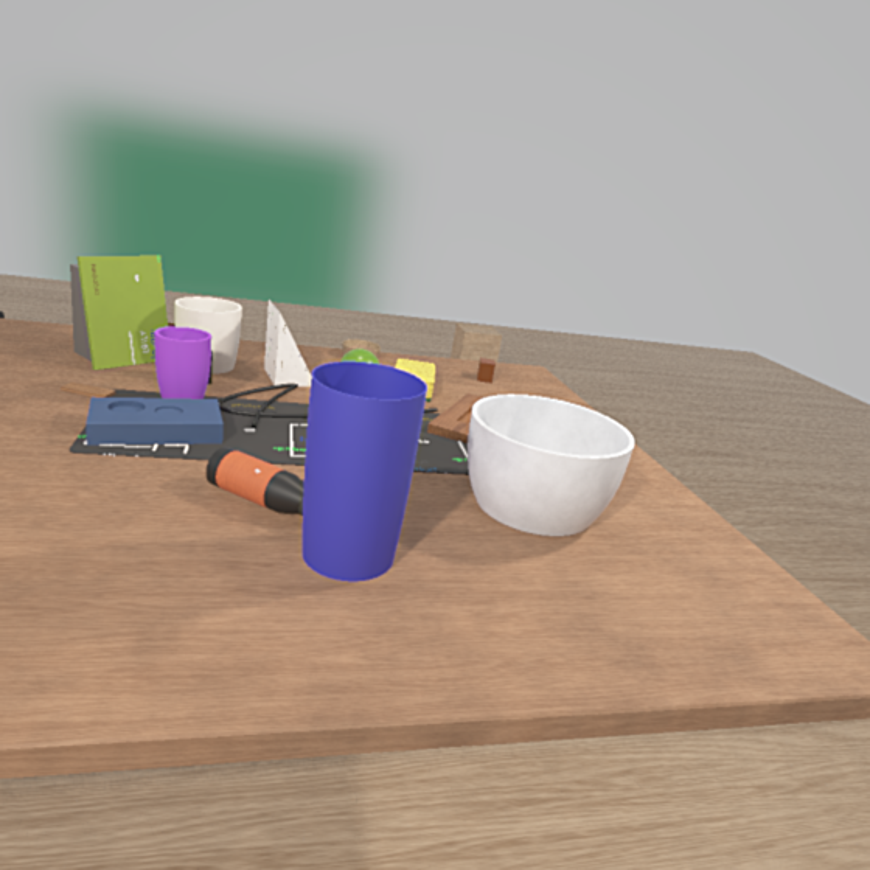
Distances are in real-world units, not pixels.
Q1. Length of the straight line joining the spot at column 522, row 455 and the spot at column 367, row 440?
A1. About 7.9 inches

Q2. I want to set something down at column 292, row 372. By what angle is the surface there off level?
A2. About 90°

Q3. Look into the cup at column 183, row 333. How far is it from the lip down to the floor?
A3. About 3.7 inches

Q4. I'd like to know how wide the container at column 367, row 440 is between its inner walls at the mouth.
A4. About 3.8 inches

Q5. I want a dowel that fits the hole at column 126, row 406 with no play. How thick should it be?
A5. About 1.7 inches

